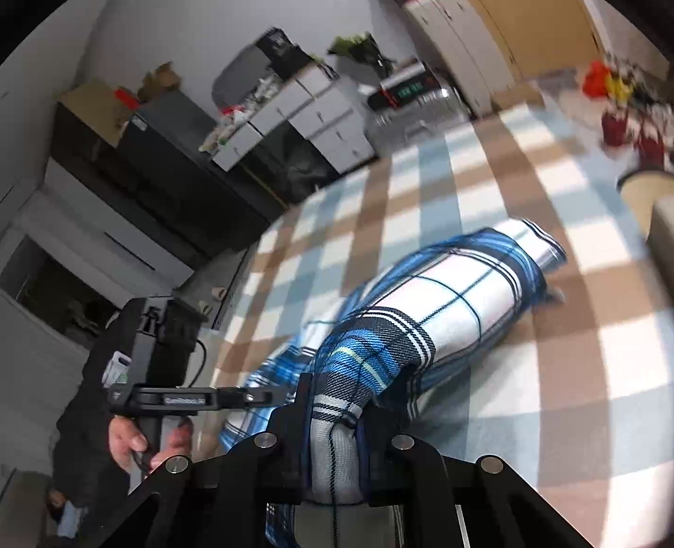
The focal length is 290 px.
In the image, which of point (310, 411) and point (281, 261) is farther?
point (281, 261)

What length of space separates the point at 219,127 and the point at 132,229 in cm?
142.8

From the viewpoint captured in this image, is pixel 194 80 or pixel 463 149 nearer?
pixel 463 149

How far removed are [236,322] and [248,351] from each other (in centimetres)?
11.1

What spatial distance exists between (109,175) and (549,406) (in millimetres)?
2702

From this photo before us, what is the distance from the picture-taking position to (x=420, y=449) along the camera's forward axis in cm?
6.7

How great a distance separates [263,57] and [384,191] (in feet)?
4.966

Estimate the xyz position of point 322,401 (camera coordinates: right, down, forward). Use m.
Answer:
(-0.005, 0.042, 0.092)

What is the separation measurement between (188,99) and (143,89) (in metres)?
0.363

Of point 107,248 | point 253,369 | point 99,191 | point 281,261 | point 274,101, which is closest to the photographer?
point 253,369

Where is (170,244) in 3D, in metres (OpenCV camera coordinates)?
(-1.514, -0.308, 2.389)

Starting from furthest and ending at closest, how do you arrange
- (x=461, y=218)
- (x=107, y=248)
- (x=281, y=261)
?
(x=107, y=248) > (x=281, y=261) > (x=461, y=218)

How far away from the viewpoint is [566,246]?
221 millimetres

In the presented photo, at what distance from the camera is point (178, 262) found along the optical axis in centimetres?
255.2

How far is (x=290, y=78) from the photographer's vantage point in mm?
1251

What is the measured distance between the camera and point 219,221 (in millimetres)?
2002

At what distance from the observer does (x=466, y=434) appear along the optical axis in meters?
0.186

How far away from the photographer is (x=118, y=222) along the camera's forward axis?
216.9cm

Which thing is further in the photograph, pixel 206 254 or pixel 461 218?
pixel 206 254

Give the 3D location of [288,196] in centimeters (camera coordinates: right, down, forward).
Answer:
(-32.0, -52.2, 190.9)

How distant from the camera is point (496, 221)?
0.297 meters

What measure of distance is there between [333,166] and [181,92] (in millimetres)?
1303

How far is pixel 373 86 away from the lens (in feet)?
4.389
